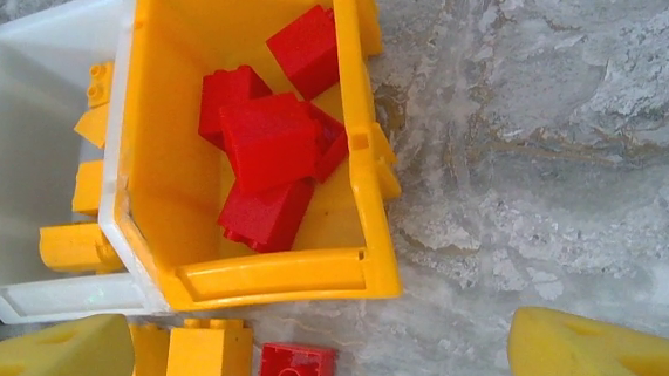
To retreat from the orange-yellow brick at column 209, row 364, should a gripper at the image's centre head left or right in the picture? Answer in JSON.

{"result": "right"}

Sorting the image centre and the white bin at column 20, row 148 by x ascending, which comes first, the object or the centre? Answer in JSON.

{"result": "the object"}

